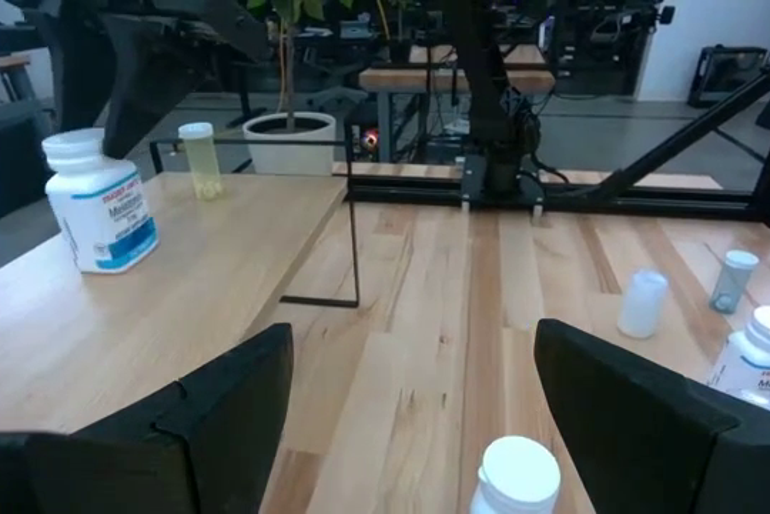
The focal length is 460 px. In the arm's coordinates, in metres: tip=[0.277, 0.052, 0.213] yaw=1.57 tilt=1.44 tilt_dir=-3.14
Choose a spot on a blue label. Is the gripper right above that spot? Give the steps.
Blue label: at (127, 249)
Where the gripper would land: below the picture
Gap right in the picture ≈ -0.170 m
Gap up in the picture ≈ 0.178 m
Picture right, in the arm's axes = (cos(yaw), sin(yaw)) = (cos(1.57), sin(1.57)) = (0.001, 1.000)
Picture up, in the arm's axes = (-sin(yaw), cos(yaw)) = (-1.000, 0.001)
Move = gap right × picture right + gap up × picture up = -0.170 × (0.001, 1.000) + 0.178 × (-1.000, 0.001) = (-0.178, -0.170) m
Target = tip + move = (0.277, 0.052) + (-0.178, -0.170) = (0.099, -0.118) m
Length of the move = √((-0.178)² + (-0.170)²) = 0.246 m
Lined up (within 0.02 m)? 0.246 ≥ 0.02, so no
